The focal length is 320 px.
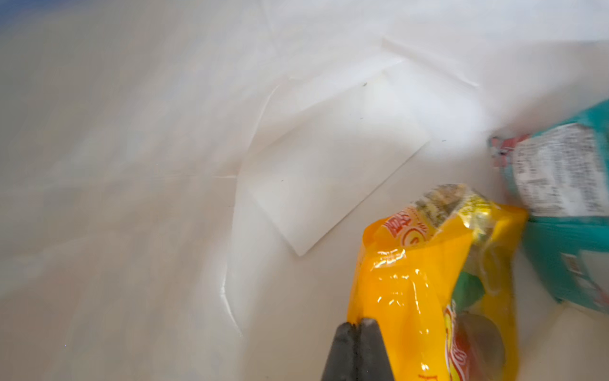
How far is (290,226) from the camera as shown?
0.277m

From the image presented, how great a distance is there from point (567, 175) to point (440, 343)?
0.136 metres

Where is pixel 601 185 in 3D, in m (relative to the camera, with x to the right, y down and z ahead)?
(0.155, -0.002, 0.146)

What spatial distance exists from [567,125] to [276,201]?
0.694 feet

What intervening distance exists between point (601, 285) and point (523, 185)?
0.223 feet

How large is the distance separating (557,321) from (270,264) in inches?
8.89

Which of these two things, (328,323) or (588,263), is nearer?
(588,263)

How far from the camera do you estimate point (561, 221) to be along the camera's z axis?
6.99 inches

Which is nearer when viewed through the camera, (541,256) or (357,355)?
(357,355)

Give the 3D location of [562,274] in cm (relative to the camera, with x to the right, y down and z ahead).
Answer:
(17.6, 5.4, 20.0)

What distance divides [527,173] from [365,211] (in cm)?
12.2

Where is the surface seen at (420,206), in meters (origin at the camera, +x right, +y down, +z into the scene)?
(0.056, 0.007, 0.147)

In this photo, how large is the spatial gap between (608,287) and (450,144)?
0.433ft

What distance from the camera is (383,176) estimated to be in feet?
0.852

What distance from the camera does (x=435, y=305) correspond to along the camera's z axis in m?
0.107

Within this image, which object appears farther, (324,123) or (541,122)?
(324,123)

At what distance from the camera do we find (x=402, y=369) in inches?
3.95

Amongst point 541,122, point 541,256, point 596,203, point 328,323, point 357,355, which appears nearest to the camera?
point 357,355

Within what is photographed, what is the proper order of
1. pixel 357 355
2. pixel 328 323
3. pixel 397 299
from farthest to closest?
pixel 328 323 > pixel 397 299 > pixel 357 355

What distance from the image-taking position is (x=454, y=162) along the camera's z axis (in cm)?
24.7

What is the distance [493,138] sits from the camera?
234 millimetres

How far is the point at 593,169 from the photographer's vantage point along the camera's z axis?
0.149m

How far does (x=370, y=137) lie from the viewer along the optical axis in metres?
0.261
